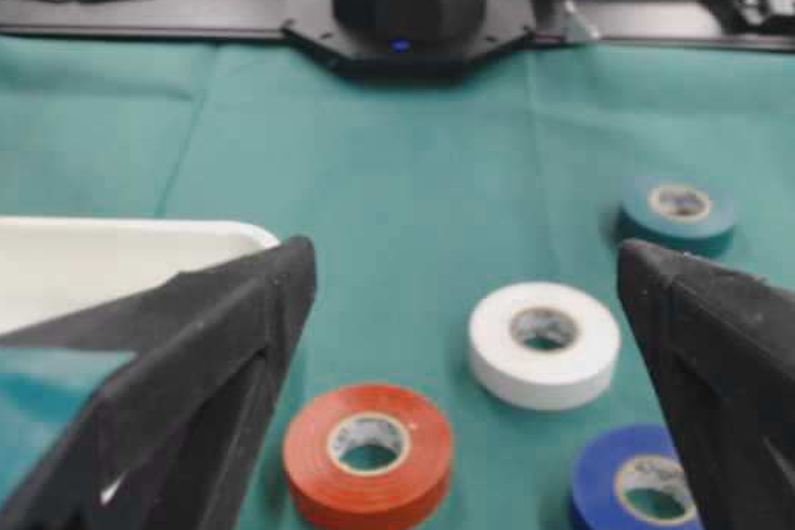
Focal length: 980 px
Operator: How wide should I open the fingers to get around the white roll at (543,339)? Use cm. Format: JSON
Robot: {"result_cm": 7.4}
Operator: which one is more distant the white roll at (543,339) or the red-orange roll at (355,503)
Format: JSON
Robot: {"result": "white roll"}
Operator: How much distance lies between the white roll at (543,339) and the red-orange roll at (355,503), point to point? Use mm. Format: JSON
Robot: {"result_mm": 155}
